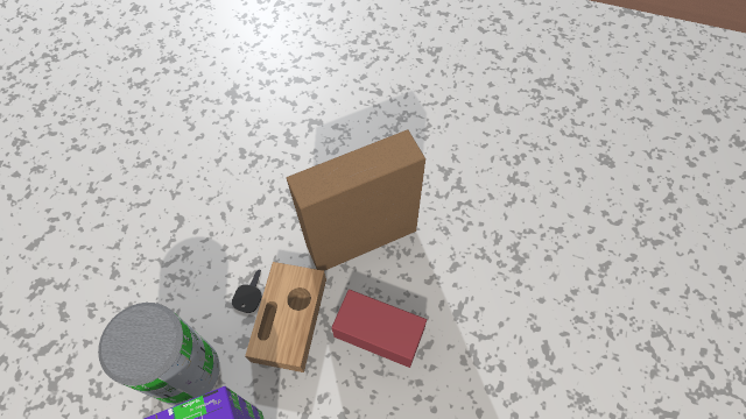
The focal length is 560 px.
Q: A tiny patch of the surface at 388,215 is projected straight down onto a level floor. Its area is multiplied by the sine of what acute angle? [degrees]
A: 0
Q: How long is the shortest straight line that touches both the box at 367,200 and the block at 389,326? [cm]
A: 4.1
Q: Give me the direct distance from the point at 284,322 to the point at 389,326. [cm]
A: 10.2
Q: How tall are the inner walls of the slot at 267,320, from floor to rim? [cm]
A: 1.8
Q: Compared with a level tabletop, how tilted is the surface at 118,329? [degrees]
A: 0
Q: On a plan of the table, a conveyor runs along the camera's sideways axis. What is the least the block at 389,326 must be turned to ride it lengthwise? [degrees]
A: 22
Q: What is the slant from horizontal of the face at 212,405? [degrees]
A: 0
